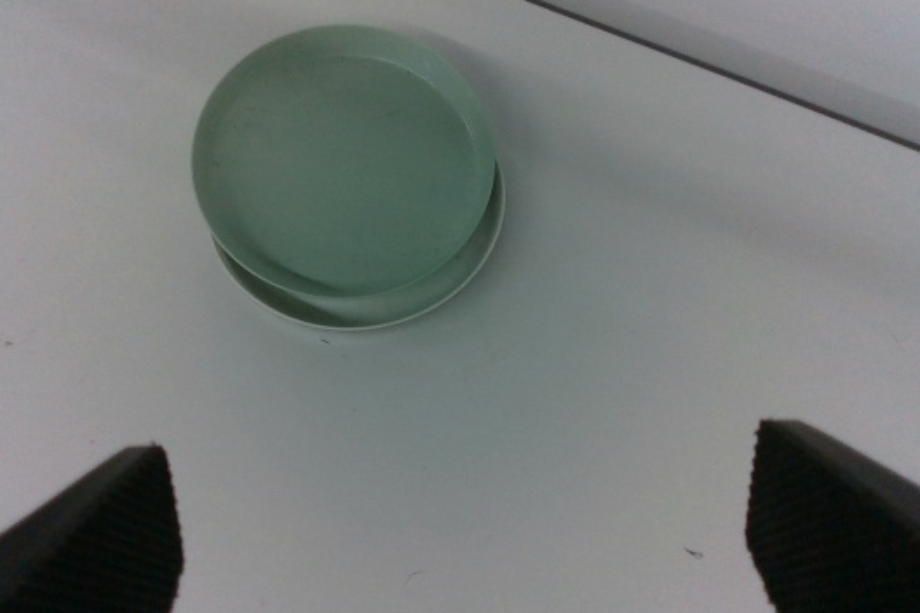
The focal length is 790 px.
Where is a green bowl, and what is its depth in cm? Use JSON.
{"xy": [344, 161], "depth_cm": 52.0}
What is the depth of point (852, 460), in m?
0.099
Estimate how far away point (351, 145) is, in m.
0.525
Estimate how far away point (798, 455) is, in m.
0.103
